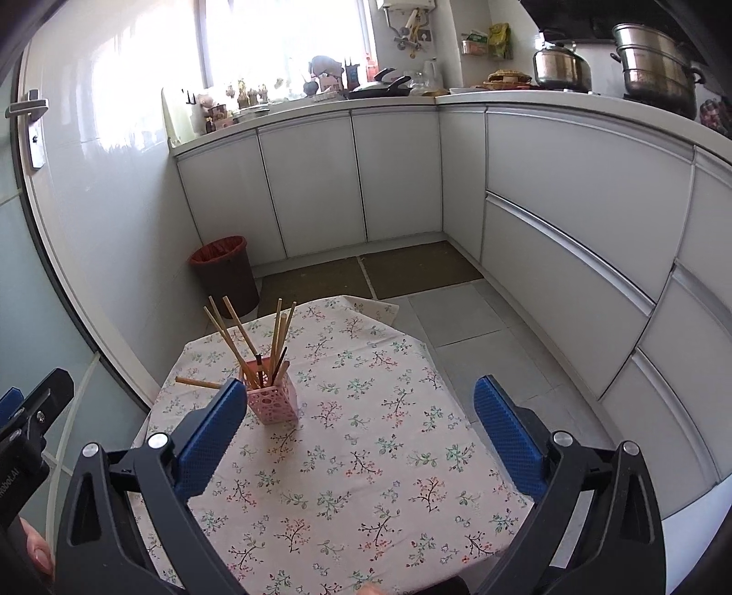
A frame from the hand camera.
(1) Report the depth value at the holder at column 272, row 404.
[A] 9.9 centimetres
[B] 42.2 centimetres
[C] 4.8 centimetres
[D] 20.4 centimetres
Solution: B
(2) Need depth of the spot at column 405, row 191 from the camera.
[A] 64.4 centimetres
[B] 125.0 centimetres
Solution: B
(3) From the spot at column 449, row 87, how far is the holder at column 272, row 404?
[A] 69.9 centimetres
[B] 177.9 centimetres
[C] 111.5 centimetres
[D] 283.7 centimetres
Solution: B
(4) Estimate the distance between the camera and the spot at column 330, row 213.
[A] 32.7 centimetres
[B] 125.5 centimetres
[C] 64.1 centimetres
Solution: B
